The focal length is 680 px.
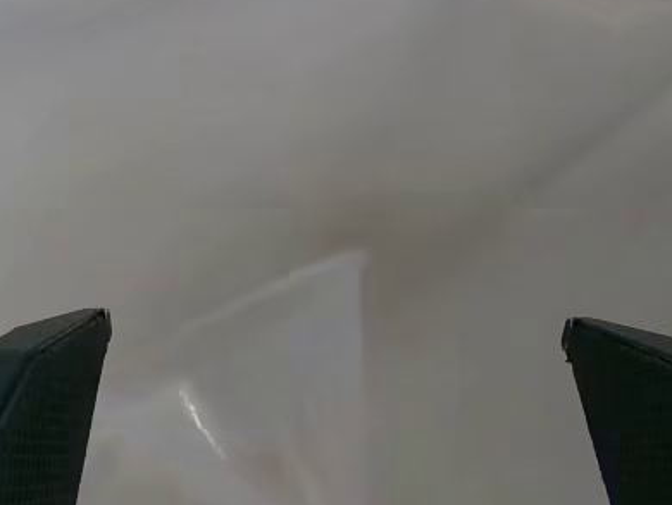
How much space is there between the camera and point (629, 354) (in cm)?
8.6

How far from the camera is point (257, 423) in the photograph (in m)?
0.132

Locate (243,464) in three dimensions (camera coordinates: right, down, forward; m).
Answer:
(-0.018, 0.040, 0.127)

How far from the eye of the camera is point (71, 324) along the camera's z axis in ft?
0.281

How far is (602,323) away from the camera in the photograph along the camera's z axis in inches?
3.88

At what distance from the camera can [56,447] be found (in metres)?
0.075

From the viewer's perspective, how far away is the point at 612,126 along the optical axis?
0.565 feet

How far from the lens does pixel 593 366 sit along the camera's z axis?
0.096 meters

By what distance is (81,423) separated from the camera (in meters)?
0.085
